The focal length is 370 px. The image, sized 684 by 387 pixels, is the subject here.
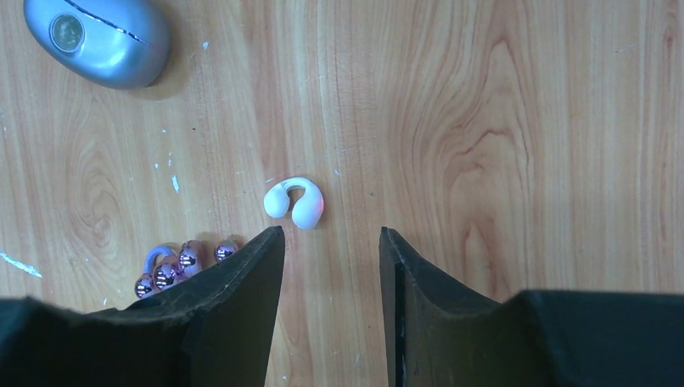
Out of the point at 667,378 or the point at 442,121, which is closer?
the point at 667,378

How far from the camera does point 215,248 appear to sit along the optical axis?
17.8 cm

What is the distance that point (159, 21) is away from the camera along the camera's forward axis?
0.163m

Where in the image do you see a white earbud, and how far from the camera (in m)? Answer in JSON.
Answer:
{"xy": [294, 202], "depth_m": 0.179}

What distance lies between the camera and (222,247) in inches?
6.96

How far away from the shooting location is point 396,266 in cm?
9.8

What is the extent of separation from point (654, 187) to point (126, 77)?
241 mm

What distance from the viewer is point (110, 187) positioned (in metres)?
0.190

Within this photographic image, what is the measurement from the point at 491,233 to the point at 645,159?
0.073m

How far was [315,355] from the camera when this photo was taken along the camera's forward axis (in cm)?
18.7

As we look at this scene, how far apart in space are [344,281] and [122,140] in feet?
0.444

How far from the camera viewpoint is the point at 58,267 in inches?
7.83

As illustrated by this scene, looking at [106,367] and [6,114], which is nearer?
[106,367]

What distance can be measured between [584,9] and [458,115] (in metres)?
0.068

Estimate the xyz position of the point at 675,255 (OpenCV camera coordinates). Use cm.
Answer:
(14.9, 2.8, 16.2)

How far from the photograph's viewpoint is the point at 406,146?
0.171 meters

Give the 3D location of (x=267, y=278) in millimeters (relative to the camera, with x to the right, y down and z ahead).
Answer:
(-24, 28, 119)
